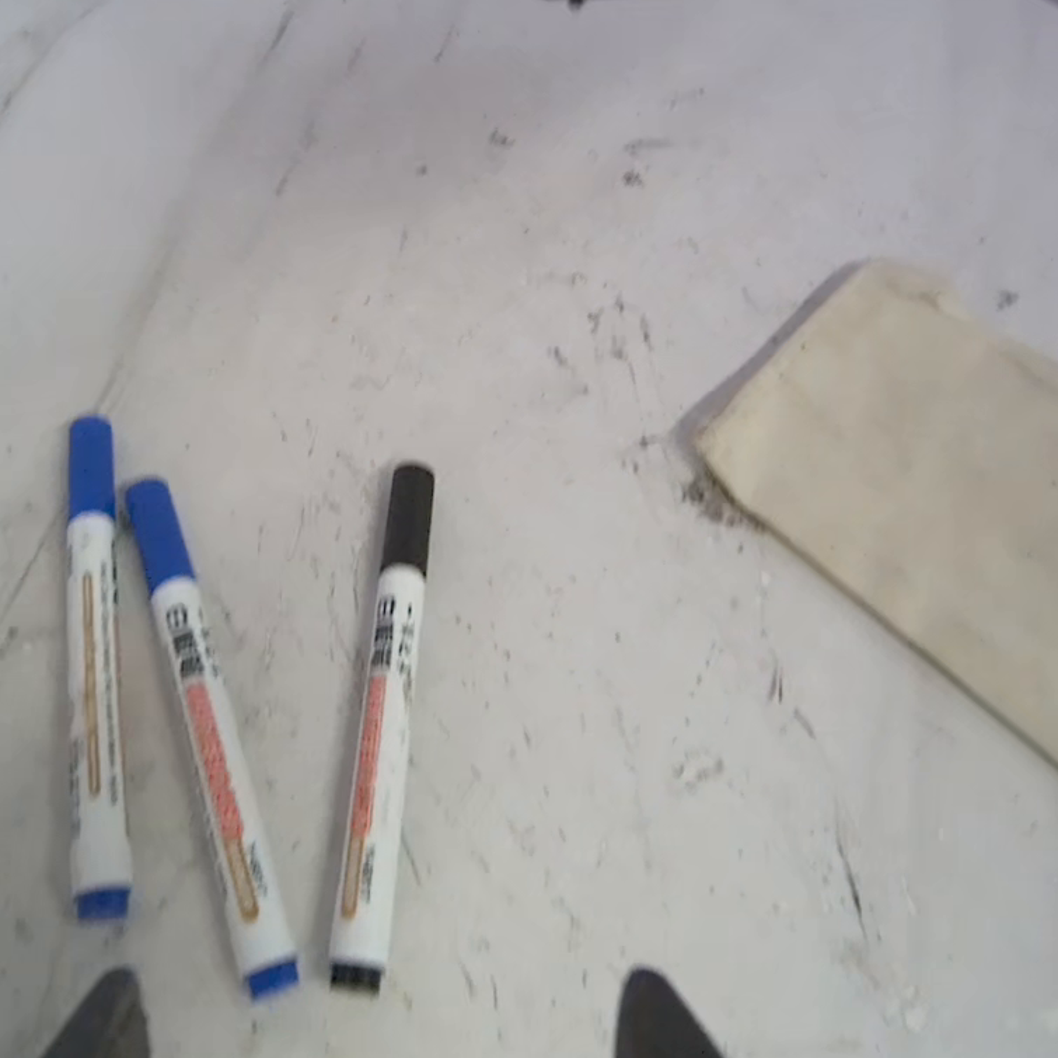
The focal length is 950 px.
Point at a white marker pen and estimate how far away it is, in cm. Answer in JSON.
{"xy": [261, 938], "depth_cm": 22.1}
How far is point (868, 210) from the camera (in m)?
0.378
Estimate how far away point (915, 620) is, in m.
0.281
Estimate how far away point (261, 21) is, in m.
0.415
